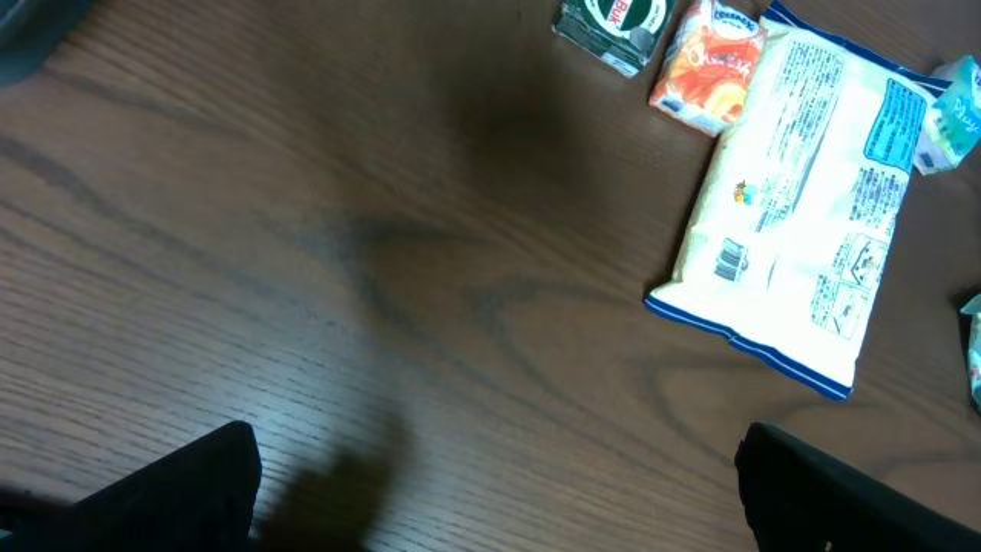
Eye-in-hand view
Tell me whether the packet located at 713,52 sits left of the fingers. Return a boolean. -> false
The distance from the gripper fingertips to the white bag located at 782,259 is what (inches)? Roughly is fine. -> 11 in
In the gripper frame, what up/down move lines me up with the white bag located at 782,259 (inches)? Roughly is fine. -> 2 in down
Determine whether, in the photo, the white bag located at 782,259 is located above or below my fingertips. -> above
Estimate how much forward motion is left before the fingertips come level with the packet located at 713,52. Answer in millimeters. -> 260 mm
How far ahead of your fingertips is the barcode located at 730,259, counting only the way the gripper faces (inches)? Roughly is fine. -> 8 in
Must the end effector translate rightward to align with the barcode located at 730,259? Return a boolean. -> true
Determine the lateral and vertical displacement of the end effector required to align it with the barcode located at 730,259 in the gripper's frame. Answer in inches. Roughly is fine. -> 6 in right, then 2 in down
